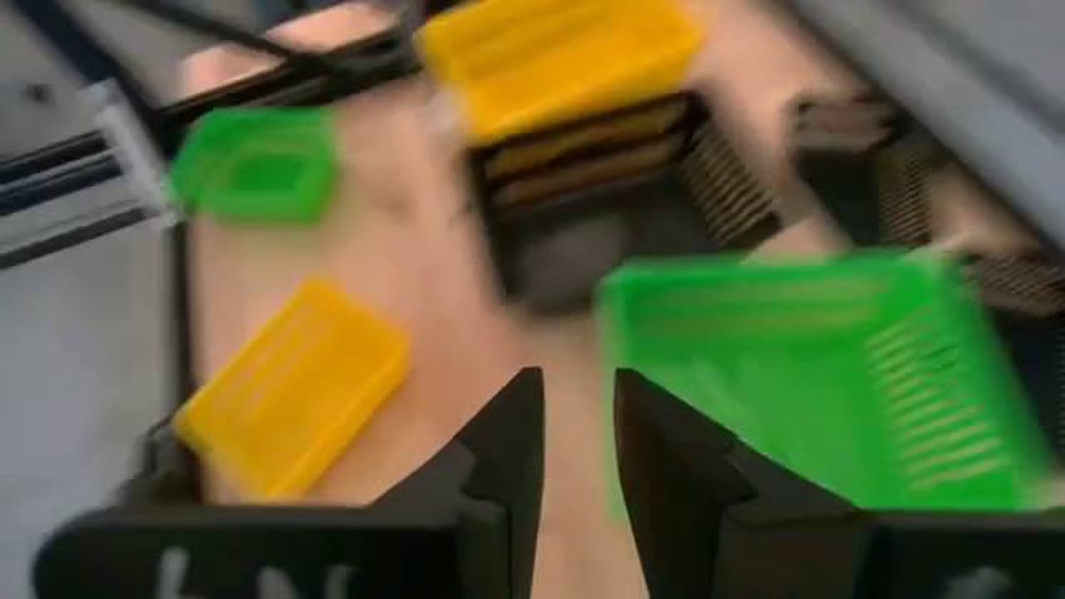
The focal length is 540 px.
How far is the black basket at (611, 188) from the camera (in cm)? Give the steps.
Actual size ≈ 9.0 cm
Edge pixels: (599, 115), (641, 255)
Size in pixels = √((641 - 599)² + (255 - 115)²) = 146 px
Distance from the camera = focal length × actual size / size in pixels = 540 × 9.0 / 146 = 33.3 cm
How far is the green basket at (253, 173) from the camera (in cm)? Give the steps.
Actual size ≈ 17.1 cm
Edge pixels: (173, 164), (336, 164)
Size in pixels = 336 - 173 = 163 px
Distance from the camera = focal length × actual size / size in pixels = 540 × 17.1 / 163 = 56.7 cm
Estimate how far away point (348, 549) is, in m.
0.03
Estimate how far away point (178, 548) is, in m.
0.03
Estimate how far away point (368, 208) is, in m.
0.57
